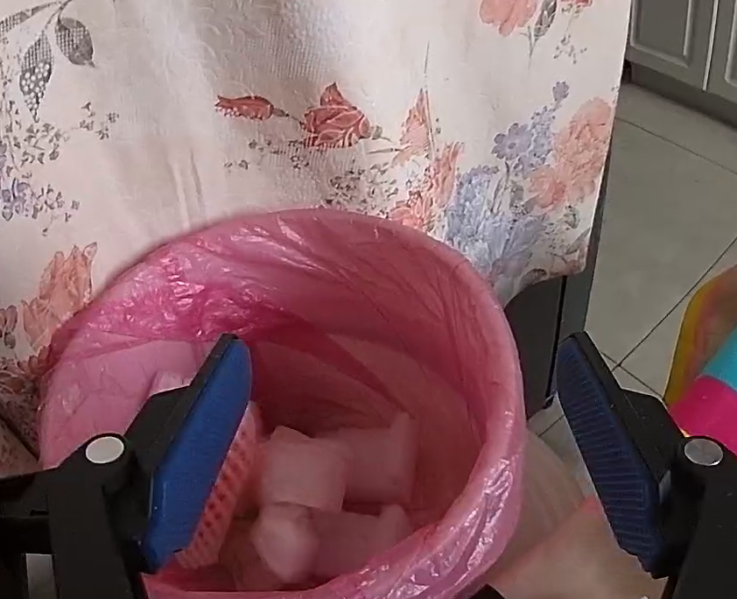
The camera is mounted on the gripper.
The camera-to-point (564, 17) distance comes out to 38 cm.
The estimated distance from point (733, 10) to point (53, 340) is 176 cm.
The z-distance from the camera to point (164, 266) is 32 cm.
